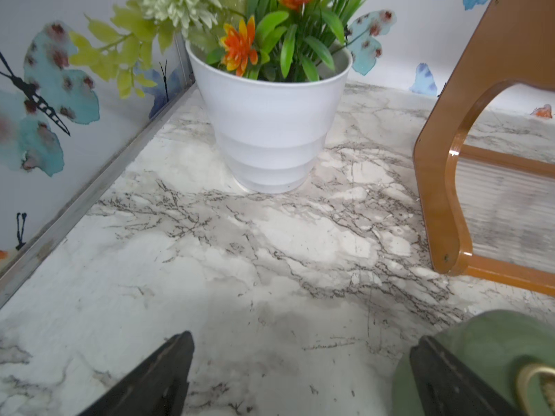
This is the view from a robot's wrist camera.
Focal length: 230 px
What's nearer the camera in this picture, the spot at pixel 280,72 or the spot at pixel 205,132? spot at pixel 280,72
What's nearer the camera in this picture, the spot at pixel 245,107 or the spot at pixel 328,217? spot at pixel 245,107
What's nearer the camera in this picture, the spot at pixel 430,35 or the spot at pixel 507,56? spot at pixel 507,56
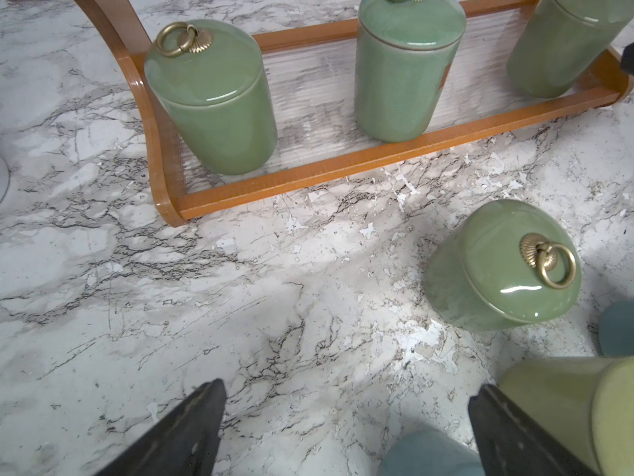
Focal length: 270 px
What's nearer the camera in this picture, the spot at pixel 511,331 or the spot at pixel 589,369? spot at pixel 589,369
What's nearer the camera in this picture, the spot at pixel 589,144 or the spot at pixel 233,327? spot at pixel 233,327
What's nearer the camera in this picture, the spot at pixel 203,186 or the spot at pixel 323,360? spot at pixel 323,360
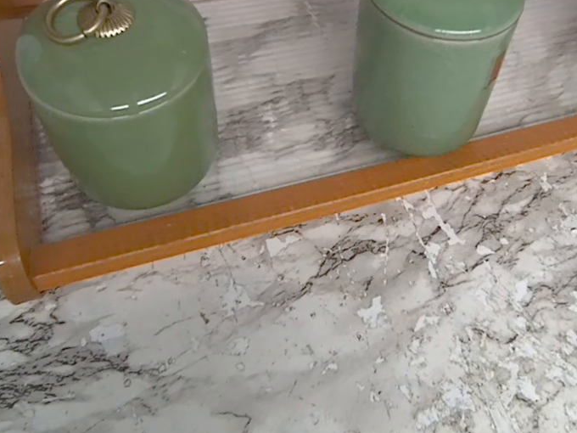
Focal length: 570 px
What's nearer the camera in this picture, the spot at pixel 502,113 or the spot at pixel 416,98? spot at pixel 416,98
